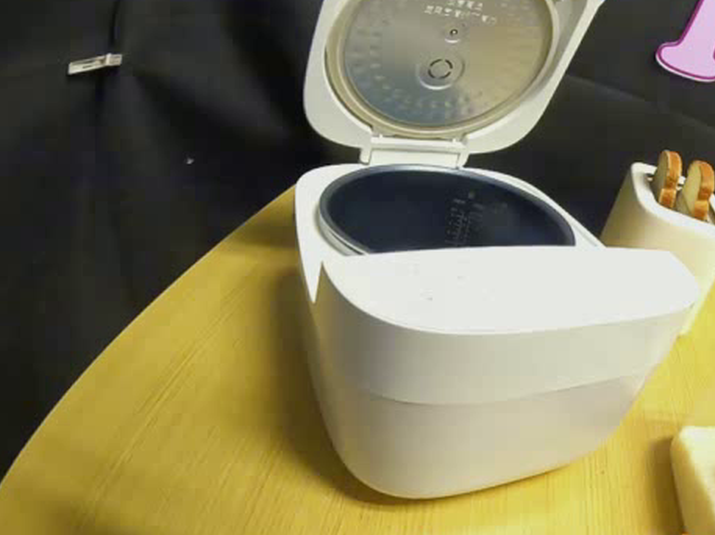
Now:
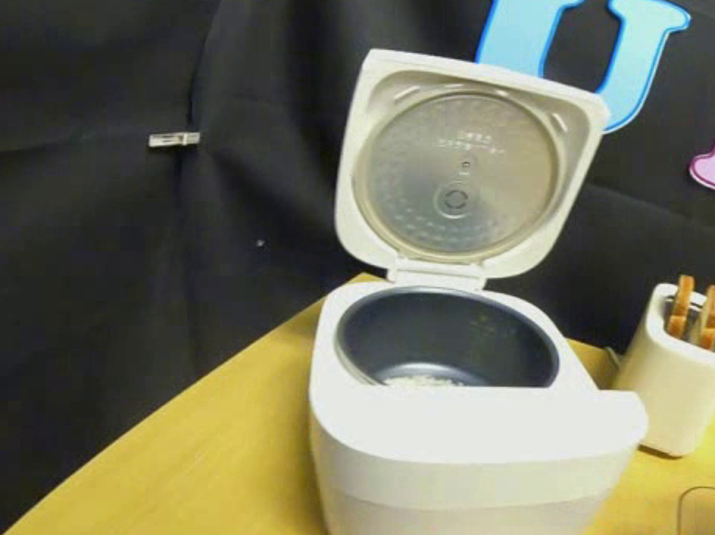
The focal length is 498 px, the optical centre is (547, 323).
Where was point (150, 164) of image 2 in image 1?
[69, 94]
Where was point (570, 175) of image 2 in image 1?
[564, 44]
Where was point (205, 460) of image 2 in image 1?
[174, 396]
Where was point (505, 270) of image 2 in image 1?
[488, 145]
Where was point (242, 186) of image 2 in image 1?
[170, 106]
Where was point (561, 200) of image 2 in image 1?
[552, 70]
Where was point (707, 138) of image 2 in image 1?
[675, 27]
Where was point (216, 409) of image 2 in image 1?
[175, 335]
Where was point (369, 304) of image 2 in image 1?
[348, 184]
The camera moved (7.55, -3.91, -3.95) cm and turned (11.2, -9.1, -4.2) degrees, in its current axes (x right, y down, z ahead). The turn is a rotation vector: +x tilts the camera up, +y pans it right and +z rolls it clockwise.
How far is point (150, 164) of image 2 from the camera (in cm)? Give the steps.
Match in image 1: (69, 94)
Lens distortion: too large to triangulate
Depth by eye ≈ 61.7 cm
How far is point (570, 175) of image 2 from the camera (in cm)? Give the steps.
Match in image 1: (564, 44)
Lens distortion: too large to triangulate
Depth by eye ≈ 48.0 cm
